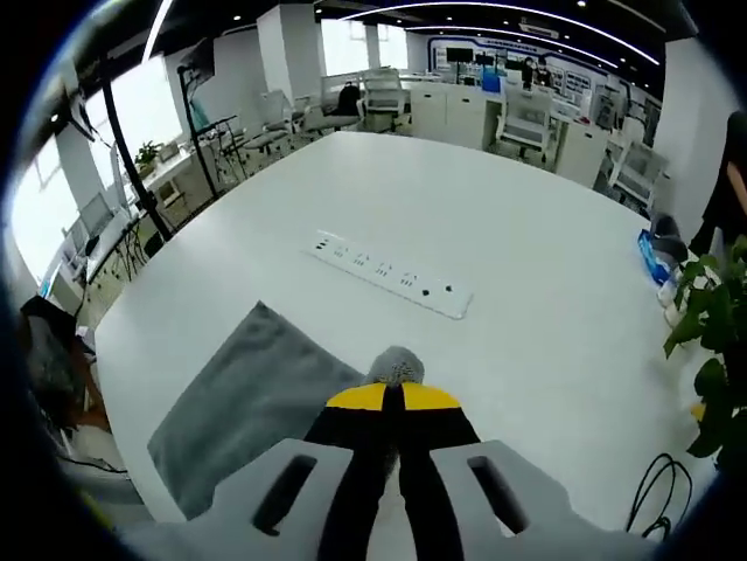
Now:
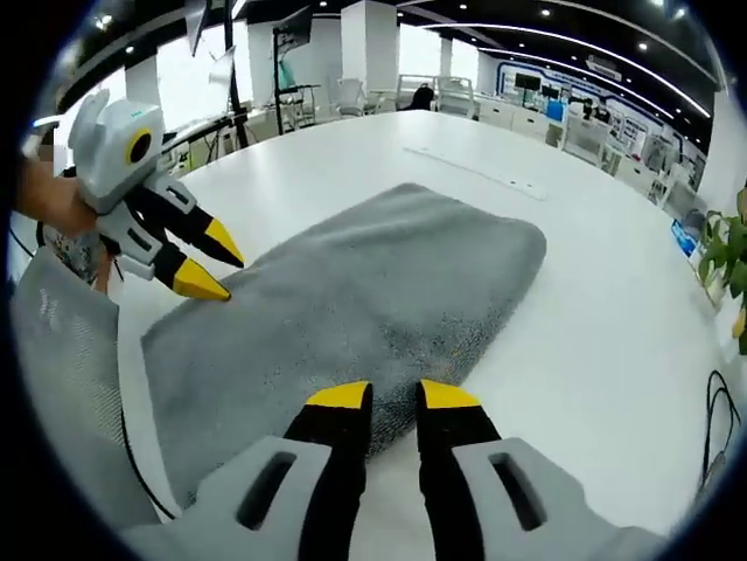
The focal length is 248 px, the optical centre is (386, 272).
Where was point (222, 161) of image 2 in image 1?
[142, 280]
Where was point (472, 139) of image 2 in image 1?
[386, 189]
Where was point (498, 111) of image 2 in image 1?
[430, 96]
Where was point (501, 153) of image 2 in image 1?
[420, 212]
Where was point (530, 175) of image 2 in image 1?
[455, 256]
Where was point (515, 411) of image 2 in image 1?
out of view
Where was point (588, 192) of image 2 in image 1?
[535, 246]
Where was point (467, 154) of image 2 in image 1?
[374, 238]
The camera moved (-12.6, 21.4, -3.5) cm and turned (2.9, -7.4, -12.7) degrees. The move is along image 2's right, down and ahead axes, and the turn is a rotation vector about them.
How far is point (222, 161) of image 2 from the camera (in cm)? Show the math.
In image 1: (142, 280)
Lens distortion: too large to triangulate
Depth by eye ≈ 52.4 cm
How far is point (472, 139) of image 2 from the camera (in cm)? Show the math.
In image 1: (386, 189)
Lens distortion: too large to triangulate
Depth by eye ≈ 57.7 cm
